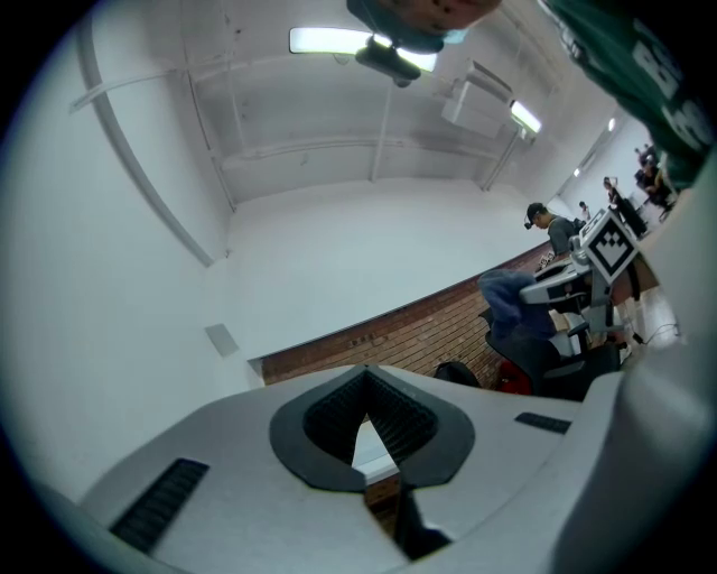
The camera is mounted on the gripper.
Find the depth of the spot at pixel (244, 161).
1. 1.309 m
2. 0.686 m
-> 1. 1.309 m
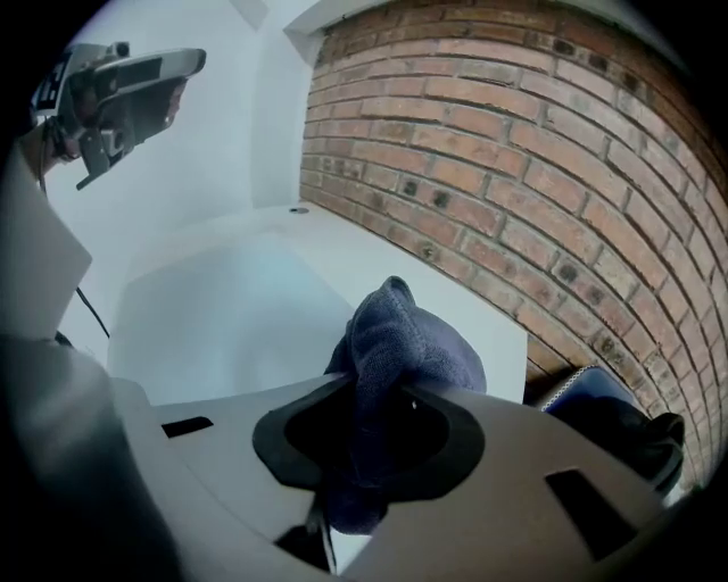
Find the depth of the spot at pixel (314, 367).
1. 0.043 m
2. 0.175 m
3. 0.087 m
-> 2. 0.175 m
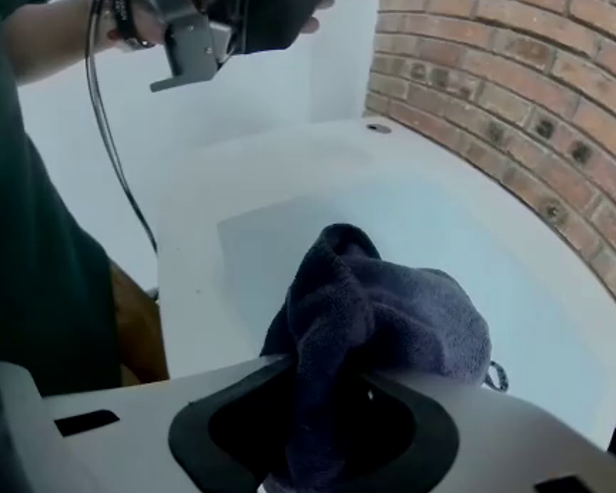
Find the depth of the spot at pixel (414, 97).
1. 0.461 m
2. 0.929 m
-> 1. 0.461 m
